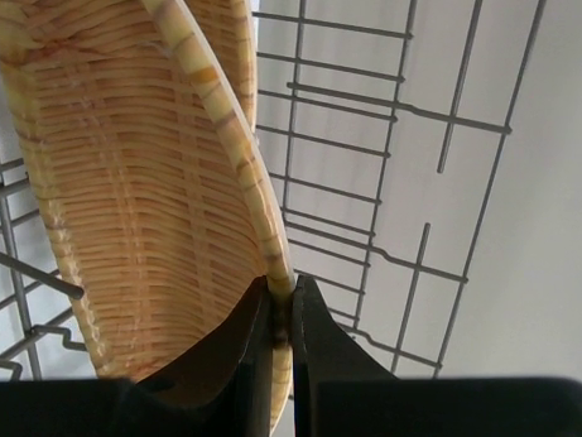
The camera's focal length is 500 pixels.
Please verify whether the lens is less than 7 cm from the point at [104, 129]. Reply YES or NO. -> NO
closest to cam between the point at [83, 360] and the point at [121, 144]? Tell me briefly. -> the point at [121, 144]
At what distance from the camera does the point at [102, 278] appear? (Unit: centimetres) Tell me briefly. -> Roughly 19.6 cm from the viewpoint.
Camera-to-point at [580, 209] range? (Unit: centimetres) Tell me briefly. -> Around 45.1 cm.
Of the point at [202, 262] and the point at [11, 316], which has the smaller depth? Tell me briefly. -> That would be the point at [202, 262].
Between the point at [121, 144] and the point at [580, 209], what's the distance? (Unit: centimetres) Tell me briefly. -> I get 42.8 cm.
